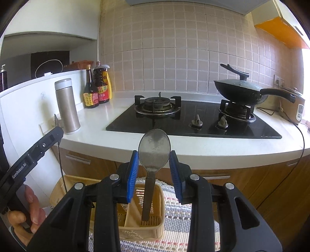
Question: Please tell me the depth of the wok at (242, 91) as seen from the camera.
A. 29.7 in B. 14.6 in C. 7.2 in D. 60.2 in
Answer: B. 14.6 in

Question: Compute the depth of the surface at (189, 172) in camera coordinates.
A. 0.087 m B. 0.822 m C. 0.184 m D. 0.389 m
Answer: A. 0.087 m

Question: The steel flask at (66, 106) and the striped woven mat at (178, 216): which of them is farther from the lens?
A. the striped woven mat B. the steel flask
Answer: B. the steel flask

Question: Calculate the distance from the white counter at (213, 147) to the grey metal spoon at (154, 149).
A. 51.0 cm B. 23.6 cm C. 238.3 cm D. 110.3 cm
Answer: B. 23.6 cm

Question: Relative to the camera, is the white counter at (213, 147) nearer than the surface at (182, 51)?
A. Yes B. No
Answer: A. Yes

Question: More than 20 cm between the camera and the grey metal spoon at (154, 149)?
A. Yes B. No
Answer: B. No

